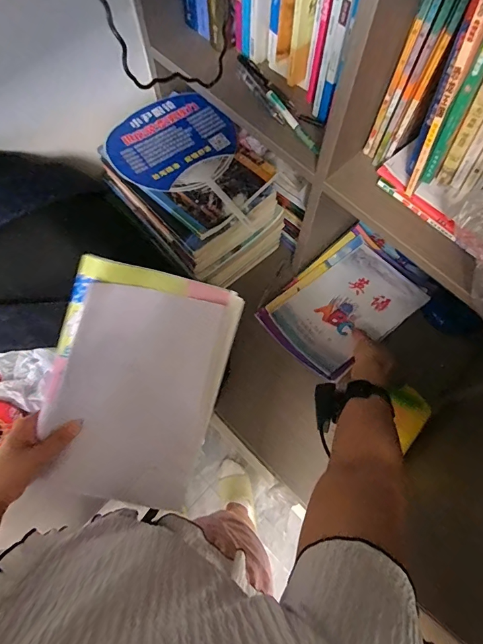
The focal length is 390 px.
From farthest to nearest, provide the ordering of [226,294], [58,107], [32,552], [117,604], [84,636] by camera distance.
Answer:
[58,107] > [226,294] > [32,552] > [117,604] > [84,636]

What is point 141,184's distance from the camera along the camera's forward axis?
0.645 m

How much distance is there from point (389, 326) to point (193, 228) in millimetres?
402

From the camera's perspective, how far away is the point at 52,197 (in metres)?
0.564

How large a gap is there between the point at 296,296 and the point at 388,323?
181 mm

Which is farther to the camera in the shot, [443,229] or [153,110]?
[153,110]

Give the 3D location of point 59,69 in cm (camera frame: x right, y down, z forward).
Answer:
(-25.5, -35.4, 54.4)

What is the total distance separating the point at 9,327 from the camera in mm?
546

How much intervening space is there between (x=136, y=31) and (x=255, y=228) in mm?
346

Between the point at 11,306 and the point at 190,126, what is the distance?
427 mm

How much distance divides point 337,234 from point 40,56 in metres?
0.592

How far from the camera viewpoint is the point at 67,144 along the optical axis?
0.638m

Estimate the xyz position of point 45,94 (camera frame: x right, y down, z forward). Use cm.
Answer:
(-28.2, -32.7, 55.7)

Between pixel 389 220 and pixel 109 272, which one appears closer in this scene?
pixel 109 272

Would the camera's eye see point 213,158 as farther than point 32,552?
Yes

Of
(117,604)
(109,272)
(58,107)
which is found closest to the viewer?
(117,604)

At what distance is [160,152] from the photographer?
0.667 metres

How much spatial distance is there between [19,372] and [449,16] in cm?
76.4

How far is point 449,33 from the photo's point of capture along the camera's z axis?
374 millimetres

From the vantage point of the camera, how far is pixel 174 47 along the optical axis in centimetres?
63.4

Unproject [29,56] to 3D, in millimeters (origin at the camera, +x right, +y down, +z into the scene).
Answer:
(-275, -343, 501)

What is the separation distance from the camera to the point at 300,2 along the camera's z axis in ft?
1.616

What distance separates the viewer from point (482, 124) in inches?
16.50
